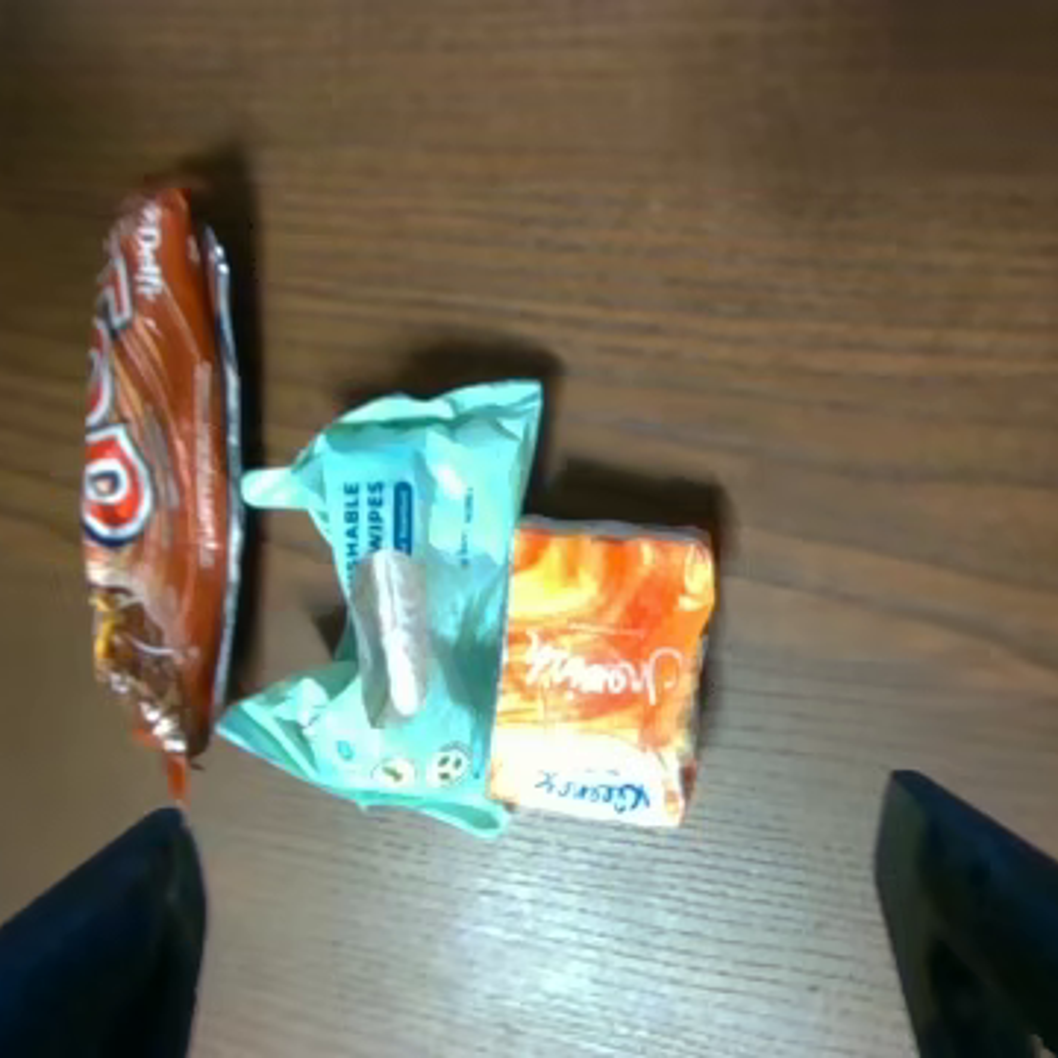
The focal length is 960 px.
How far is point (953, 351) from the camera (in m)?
0.238
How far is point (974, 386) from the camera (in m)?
0.238
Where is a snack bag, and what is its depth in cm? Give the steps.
Pixel: (615, 583)
Edges: (587, 815), (618, 526)
Size in pixels = sqrt((618 - 587)^2 + (815 - 526)^2) = 291 px
Real size ≈ 7.3 cm
Depth = focal length * real size / size in pixels = 960 * 7.3 / 291 = 24.1 cm
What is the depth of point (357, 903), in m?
0.296
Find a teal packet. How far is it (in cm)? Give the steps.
Pixel: (407, 483)
Edges: (358, 803), (396, 399)
Size in pixels = sqrt((396 - 358)^2 + (803 - 399)^2) = 406 px
Real size ≈ 10.8 cm
Depth = focal length * real size / size in pixels = 960 * 10.8 / 406 = 25.5 cm
